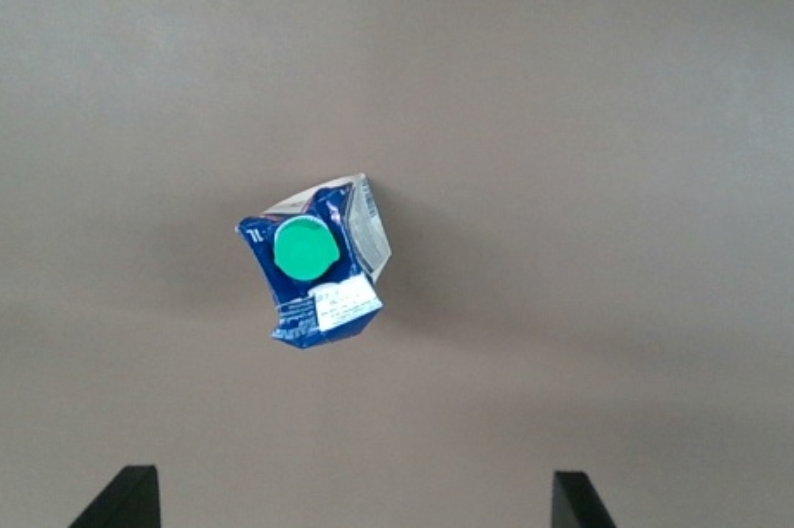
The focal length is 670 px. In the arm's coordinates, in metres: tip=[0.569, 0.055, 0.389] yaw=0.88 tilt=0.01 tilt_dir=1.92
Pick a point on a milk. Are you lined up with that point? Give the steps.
Milk: pixel (313, 273)
Going straight down, the gripper lands at: (387, 265)
Offset right in the picture ≈ -0.034 m
Offset up in the picture ≈ 0.025 m
Picture right, in the arm's axes = (cos(yaw), sin(yaw)) = (cos(0.88), sin(0.88)) = (0.637, 0.771)
Picture up, in the arm's axes = (-sin(yaw), cos(yaw)) = (-0.771, 0.637)
Move = offset right × picture right + offset up × picture up = -0.034 × (0.637, 0.771) + 0.025 × (-0.771, 0.637) = (-0.041, -0.010) m
Target = tip + move = (0.569, 0.055) + (-0.041, -0.010) = (0.528, 0.045) m
Distance to move = √((-0.041)² + (-0.010)²) = 0.042 m
Lined up (within 0.02 m)? 0.042 ≥ 0.02, so no
